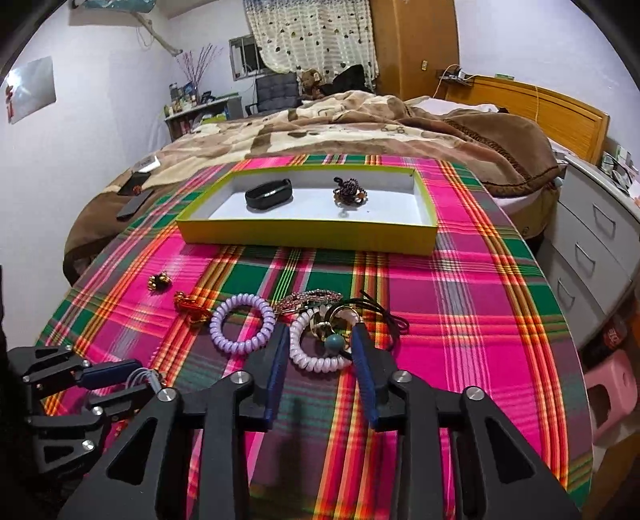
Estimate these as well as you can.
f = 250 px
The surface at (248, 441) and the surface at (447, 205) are 33.0 centimeters apart.
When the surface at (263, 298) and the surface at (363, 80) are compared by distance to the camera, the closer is the surface at (263, 298).
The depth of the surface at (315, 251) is 23.7 centimeters.
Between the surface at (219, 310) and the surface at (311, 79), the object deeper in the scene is the surface at (311, 79).
